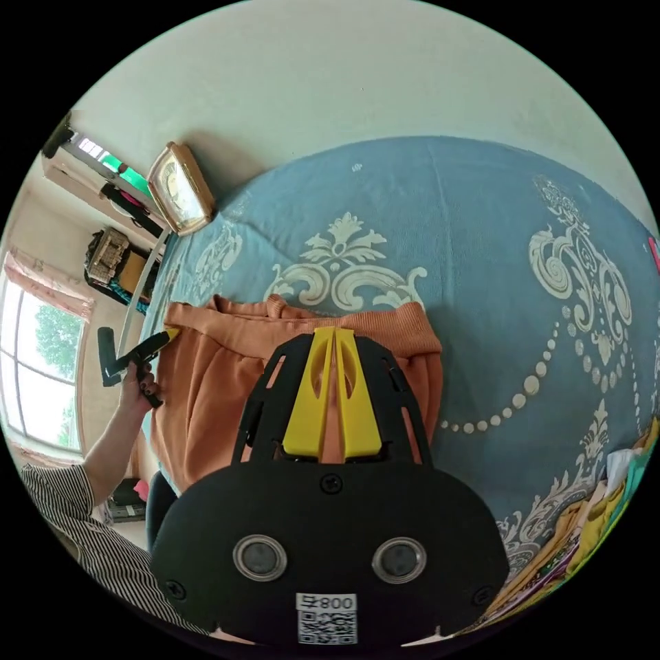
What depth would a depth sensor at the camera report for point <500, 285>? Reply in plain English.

From the lens, point <500, 285> is about 15.6 cm away.

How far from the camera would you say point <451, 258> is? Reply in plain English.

The photo places point <451, 258> at a depth of 18.7 cm.

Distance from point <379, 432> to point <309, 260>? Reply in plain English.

The direct distance between point <309, 260> and point <379, 432> works out to 26.2 cm.

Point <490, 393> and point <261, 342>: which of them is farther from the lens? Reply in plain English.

From the camera's viewpoint, the farther of point <490, 393> and point <261, 342> is point <261, 342>.

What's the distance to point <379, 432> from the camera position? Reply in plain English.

In this image, the depth of point <379, 432> is roughly 6.4 cm.

